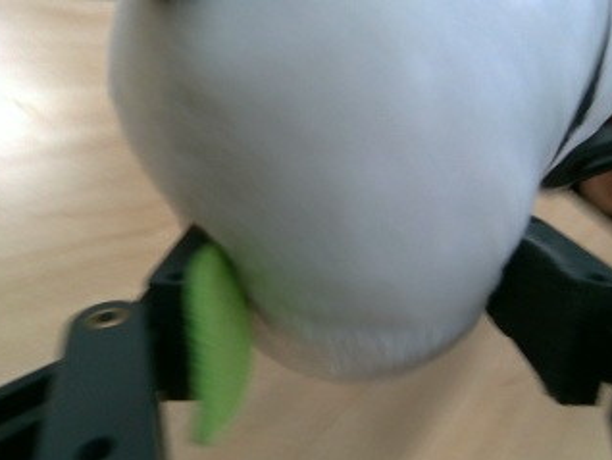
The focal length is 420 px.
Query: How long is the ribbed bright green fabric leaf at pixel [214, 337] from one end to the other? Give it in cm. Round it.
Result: 3
